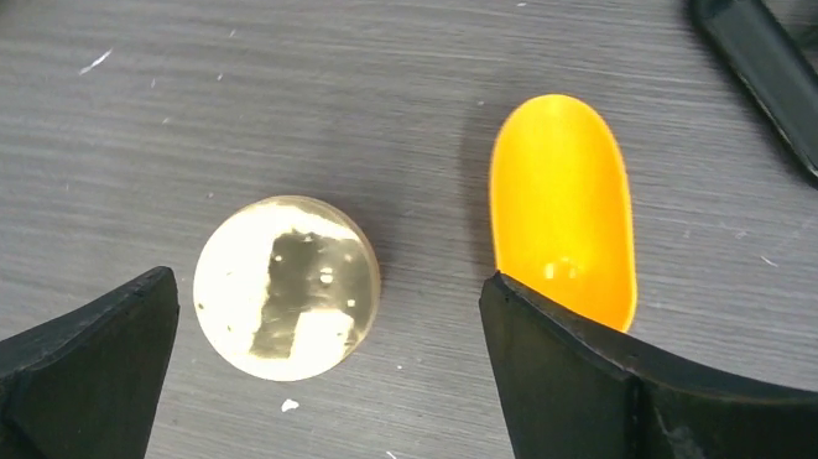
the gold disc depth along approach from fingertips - 0.052m
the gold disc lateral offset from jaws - Left 0.019m
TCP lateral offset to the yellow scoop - Right 0.107m
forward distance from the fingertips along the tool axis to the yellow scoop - 0.079m
